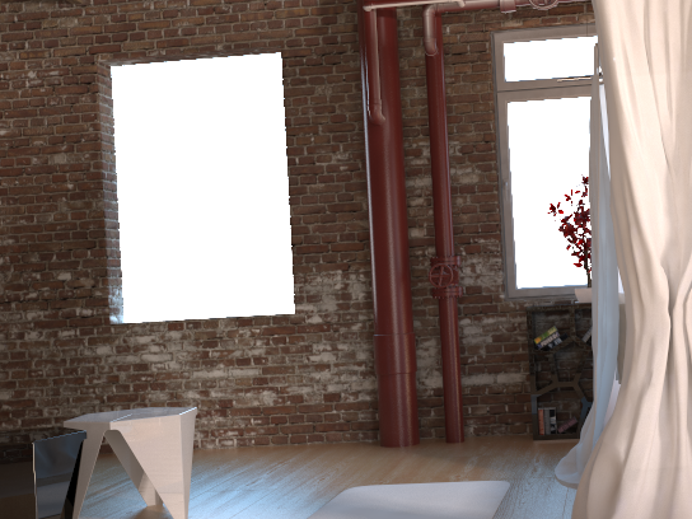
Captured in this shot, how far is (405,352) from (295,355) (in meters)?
0.85

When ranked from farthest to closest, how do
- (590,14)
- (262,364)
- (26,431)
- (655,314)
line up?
1. (262,364)
2. (590,14)
3. (26,431)
4. (655,314)

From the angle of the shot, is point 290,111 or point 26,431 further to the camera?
point 290,111

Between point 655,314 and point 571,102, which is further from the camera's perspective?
point 571,102

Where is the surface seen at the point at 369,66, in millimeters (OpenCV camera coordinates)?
(148, -1205, 7073)

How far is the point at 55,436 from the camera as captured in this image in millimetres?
4718

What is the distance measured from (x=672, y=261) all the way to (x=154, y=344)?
15.7ft

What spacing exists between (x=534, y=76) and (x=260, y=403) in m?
2.86

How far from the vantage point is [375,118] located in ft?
23.3

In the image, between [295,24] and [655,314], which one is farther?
[295,24]

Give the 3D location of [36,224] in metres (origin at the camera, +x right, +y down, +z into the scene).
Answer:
(-2.10, -0.24, 8.08)

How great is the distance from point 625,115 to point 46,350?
538 centimetres

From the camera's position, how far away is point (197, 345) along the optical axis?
7.80 metres

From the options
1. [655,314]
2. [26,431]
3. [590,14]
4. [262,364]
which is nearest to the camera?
[655,314]

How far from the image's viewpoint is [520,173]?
740 cm

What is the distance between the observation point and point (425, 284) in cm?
744

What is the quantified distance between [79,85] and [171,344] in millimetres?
1886

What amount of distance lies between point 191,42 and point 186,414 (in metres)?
3.31

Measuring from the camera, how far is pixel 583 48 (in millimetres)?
7322

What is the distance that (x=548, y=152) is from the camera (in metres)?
7.36

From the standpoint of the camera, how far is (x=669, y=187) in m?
3.78

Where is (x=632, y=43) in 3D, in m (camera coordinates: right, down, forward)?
(0.97, -0.74, 3.74)

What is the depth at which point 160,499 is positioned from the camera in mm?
5738
